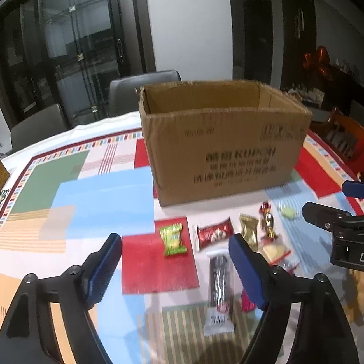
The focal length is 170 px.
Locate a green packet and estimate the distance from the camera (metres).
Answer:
(173,241), 0.207 metres

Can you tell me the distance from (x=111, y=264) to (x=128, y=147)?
13.79 inches

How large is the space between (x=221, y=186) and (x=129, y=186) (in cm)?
16.2

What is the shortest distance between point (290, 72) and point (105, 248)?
2735mm

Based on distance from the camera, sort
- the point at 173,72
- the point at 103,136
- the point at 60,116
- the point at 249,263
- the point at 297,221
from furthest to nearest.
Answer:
the point at 173,72, the point at 60,116, the point at 103,136, the point at 297,221, the point at 249,263

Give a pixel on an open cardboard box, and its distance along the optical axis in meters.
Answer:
(222, 145), 0.193 meters

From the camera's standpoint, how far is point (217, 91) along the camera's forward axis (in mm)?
278

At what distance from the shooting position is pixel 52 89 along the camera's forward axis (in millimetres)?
1018

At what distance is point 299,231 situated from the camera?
0.695 ft

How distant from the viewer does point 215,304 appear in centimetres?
14.8

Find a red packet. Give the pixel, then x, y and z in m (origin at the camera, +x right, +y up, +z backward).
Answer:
(213,232), at (0.041, -0.063, -0.207)

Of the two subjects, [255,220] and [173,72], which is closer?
[255,220]

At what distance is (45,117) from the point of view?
569 millimetres

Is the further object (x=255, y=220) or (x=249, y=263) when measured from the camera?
(x=255, y=220)

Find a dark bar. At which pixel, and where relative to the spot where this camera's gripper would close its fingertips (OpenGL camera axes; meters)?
(219,280), offset (0.048, -0.068, -0.037)

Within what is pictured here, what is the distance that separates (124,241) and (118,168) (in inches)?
6.87

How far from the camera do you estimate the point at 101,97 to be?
1.230 meters

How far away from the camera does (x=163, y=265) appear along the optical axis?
0.646ft

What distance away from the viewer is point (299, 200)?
0.251 m

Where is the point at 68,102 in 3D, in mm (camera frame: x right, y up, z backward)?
(-994, 728, -1174)

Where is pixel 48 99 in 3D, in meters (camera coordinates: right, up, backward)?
(-1.230, 0.799, -1.109)

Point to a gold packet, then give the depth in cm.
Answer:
(249, 231), 21.3 cm
